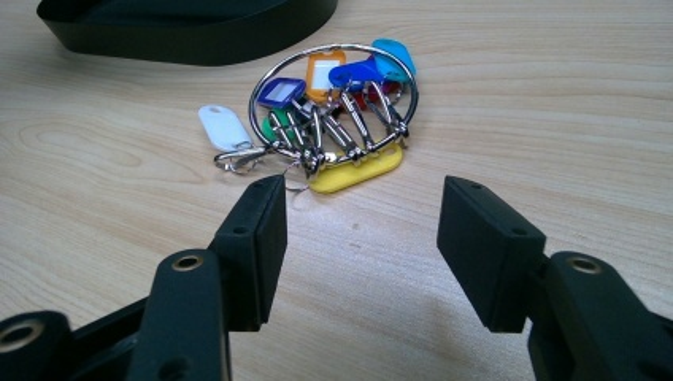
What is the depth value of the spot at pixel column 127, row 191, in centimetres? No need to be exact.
18 centimetres
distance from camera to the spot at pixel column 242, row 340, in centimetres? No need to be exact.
12 centimetres
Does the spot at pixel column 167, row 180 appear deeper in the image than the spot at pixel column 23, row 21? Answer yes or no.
no
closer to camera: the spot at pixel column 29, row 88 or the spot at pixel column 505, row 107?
the spot at pixel column 505, row 107
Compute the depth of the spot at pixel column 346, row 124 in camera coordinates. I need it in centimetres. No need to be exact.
19 centimetres
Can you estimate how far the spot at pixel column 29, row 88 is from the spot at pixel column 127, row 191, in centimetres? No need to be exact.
19 centimetres
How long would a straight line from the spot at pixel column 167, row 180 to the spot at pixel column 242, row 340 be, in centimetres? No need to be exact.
10 centimetres
